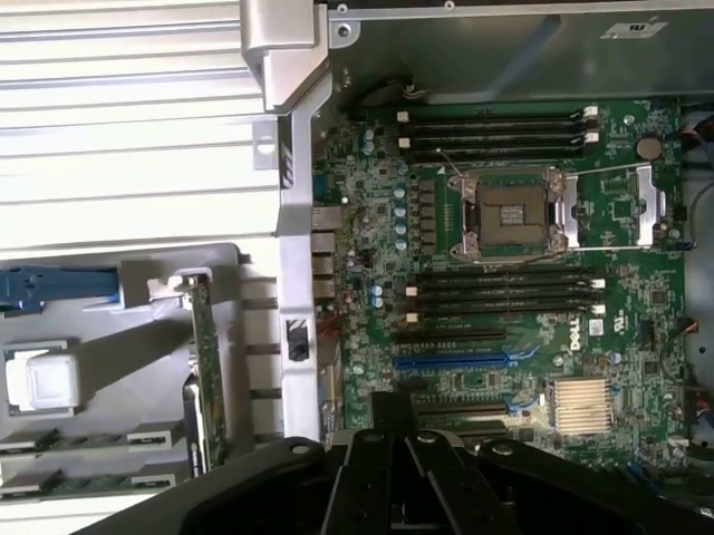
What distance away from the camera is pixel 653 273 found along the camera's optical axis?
1.167 ft

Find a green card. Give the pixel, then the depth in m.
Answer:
(203,367), 0.307 m

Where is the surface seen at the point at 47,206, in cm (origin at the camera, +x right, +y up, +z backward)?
(-27.0, 5.8, -37.9)

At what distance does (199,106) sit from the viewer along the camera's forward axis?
1.232 feet

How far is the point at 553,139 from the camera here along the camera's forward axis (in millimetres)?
351

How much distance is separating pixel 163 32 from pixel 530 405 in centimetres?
44.3

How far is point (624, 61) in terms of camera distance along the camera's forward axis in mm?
286

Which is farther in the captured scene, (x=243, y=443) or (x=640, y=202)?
(x=243, y=443)

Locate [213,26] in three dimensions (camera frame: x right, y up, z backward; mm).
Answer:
(-122, 212, -373)

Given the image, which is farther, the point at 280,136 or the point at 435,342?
the point at 435,342

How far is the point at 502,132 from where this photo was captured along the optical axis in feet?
1.150

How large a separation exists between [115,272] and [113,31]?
8.40 inches

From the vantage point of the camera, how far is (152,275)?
37.1 centimetres

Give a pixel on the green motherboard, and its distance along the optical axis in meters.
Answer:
(375,156), 0.354 meters

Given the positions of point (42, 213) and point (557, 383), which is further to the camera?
point (42, 213)

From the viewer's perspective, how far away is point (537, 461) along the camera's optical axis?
0.096 m

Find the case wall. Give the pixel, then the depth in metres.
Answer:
[296, 223], 0.211 metres

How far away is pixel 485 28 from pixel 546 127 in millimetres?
149

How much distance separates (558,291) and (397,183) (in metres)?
0.157

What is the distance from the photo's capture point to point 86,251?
38.0 cm

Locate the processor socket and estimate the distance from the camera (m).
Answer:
(508, 212), 0.354 m

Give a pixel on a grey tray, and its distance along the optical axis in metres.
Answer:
[134,333], 0.315 metres
